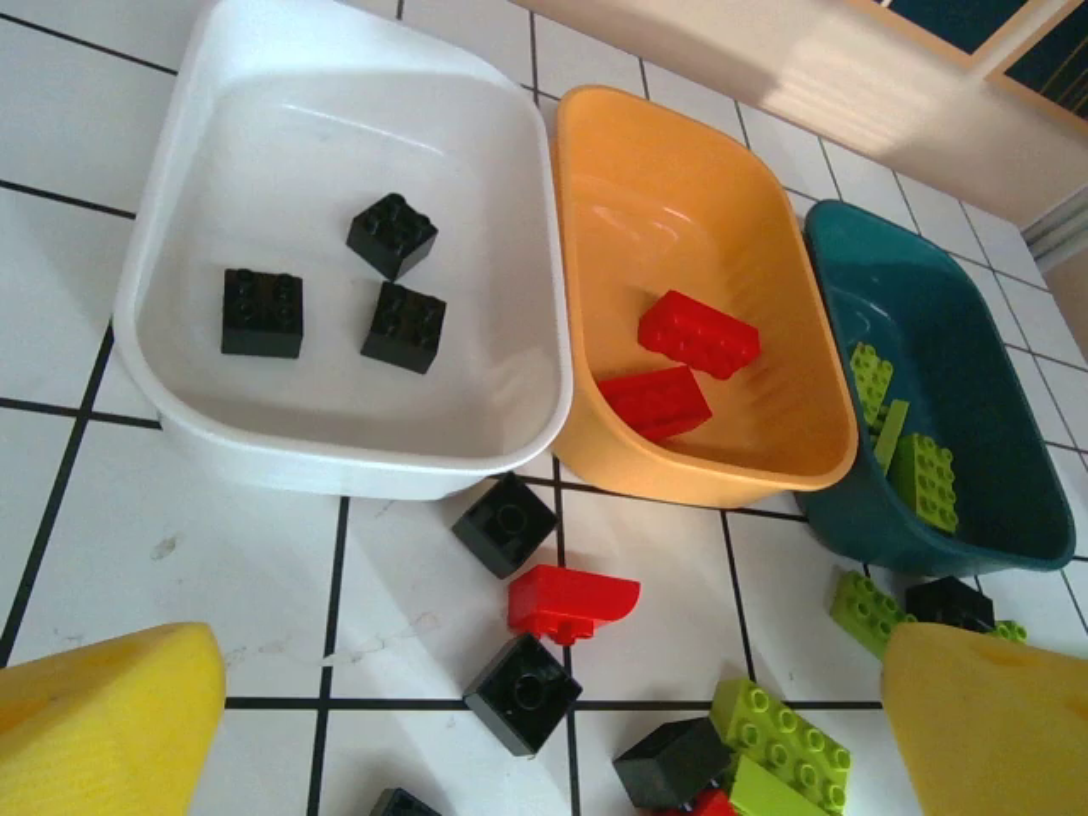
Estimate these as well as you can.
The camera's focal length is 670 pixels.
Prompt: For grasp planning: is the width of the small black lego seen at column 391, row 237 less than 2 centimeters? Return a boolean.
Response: false

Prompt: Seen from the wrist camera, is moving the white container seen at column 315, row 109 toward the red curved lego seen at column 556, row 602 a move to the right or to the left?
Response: right

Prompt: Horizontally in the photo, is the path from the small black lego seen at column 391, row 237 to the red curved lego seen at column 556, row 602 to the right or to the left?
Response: right

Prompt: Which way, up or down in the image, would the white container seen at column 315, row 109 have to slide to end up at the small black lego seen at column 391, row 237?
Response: down

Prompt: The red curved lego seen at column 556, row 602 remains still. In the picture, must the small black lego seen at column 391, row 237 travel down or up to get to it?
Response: down

